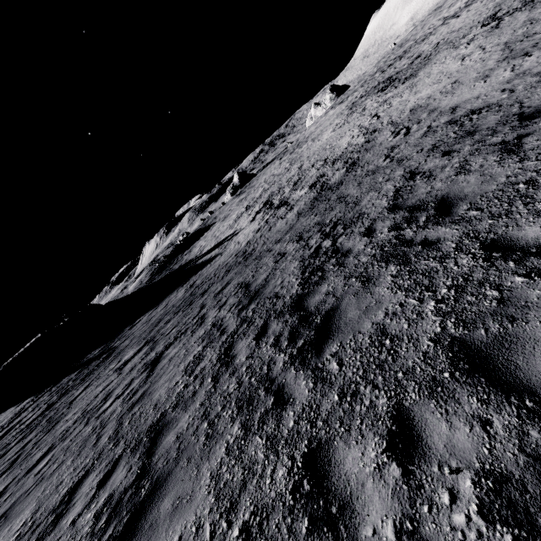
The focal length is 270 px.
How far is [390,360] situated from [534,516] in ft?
6.14

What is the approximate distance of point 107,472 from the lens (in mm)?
5496

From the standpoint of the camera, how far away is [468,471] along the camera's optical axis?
2273 mm

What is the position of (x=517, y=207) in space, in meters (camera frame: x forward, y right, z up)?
(4.67, 4.27, 1.09)

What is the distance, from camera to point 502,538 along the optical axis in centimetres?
188

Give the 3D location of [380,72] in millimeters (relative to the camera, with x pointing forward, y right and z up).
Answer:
(54438, 22200, 39892)

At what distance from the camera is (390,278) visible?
206 inches

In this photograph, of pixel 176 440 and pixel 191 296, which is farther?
pixel 191 296

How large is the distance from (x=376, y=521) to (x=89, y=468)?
21.8 ft

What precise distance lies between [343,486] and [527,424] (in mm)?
1741

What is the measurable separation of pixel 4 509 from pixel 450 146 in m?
16.6

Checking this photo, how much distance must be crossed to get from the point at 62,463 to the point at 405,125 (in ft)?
67.1

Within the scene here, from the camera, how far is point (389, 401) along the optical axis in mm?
3191

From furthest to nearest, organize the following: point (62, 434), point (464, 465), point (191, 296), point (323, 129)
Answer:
point (323, 129), point (191, 296), point (62, 434), point (464, 465)

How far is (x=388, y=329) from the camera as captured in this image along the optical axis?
416 centimetres

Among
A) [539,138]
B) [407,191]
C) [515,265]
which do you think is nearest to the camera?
[515,265]

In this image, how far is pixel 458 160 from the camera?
7.80 meters

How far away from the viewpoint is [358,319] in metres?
4.78

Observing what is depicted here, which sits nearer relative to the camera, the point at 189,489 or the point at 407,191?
the point at 189,489

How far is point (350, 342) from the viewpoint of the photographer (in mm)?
4422

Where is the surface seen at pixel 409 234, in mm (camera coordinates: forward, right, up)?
(6195, 3185, 823)

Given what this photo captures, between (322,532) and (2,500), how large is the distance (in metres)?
10.1
